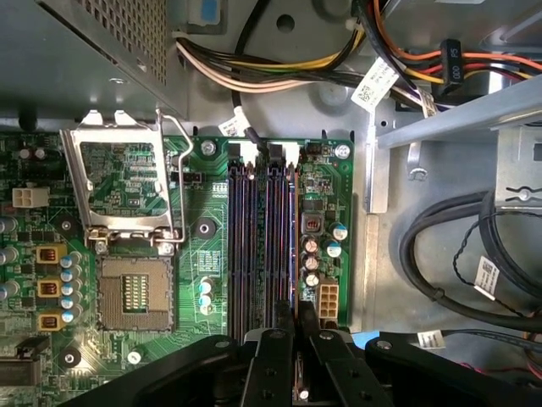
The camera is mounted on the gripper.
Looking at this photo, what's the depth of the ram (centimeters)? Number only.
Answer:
17.3
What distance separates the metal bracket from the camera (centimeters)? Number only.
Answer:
18.7
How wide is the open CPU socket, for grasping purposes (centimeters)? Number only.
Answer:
4.0
